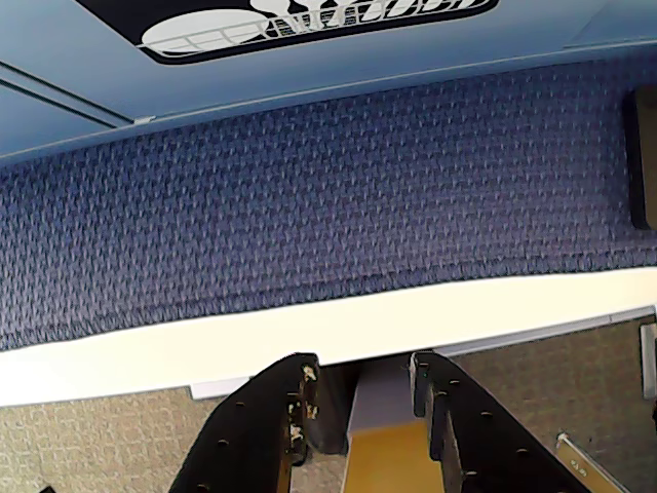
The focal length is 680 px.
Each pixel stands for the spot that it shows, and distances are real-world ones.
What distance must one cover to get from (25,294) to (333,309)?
0.157 meters

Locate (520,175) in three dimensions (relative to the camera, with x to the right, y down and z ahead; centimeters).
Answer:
(7.9, -3.2, 31.5)

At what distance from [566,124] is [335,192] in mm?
114

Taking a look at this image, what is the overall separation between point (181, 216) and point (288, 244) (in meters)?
0.054

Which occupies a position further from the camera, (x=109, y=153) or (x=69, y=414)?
(x=69, y=414)

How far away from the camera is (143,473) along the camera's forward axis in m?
1.023

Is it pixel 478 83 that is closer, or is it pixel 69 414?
pixel 478 83

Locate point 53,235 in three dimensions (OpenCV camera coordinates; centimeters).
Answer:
(-14.8, -0.4, 32.5)

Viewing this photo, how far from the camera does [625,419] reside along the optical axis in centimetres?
101.1

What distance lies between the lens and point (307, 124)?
31.4cm

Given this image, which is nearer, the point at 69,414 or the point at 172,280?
the point at 172,280

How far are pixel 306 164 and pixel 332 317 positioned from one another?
79 millimetres

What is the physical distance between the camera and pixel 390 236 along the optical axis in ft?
1.047

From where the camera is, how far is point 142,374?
35.0 cm

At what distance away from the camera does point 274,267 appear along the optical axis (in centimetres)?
32.3

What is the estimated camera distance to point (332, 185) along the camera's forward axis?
1.039 ft

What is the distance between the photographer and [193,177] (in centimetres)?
31.8

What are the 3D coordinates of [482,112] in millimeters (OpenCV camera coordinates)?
(61, -61, 312)

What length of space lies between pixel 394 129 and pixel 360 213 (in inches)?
1.65

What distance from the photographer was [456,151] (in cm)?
31.4

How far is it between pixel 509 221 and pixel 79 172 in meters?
0.209
